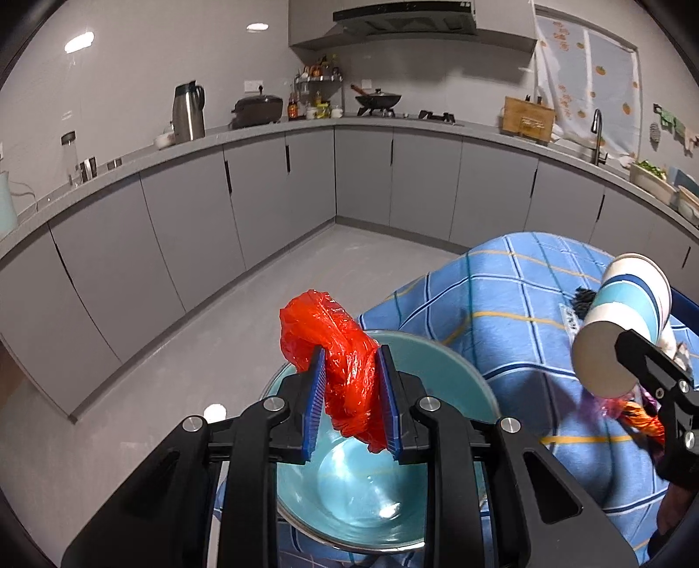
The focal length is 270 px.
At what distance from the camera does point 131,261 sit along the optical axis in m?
0.75

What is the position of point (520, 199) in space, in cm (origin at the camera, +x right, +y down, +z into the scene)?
(91.8, -47.3, 119.3)

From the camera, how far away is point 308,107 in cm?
166.3

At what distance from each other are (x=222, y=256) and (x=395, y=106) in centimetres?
166.6

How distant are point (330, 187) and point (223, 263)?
90.1 centimetres

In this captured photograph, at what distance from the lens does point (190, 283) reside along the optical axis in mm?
1043

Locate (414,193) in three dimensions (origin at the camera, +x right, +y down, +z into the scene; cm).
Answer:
(38.6, -56.1, 152.3)

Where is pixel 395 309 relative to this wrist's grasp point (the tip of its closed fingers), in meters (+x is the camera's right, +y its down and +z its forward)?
(0.083, 0.005, 0.358)

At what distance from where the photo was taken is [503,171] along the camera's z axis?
1165mm

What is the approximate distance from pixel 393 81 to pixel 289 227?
4.632 ft

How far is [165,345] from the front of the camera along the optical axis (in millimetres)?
1000

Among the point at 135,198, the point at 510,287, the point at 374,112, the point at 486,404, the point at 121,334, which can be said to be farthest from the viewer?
the point at 374,112

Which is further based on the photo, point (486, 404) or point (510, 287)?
point (510, 287)

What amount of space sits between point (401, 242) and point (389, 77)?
4.378ft

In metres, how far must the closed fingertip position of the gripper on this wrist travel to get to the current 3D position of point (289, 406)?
0.06

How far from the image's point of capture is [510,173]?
3.768ft

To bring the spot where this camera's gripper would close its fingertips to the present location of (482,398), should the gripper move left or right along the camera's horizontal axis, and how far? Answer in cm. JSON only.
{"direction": "right", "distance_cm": 12.5}

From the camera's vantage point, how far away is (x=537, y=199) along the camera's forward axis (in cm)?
113.4

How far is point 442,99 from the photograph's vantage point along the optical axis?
1.53 metres

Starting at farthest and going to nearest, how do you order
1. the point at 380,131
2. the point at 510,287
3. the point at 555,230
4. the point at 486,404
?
the point at 380,131
the point at 555,230
the point at 510,287
the point at 486,404

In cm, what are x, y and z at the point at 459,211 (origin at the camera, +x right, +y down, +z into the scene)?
(63.4, -43.9, 142.9)

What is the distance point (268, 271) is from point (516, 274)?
1328 millimetres

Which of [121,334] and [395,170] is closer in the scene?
[121,334]

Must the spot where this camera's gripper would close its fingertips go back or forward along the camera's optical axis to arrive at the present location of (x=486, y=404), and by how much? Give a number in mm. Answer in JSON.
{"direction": "forward", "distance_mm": 79}

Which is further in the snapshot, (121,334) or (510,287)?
(121,334)

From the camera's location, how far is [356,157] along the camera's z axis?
1.58 m

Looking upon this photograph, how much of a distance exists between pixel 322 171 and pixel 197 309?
3.600ft
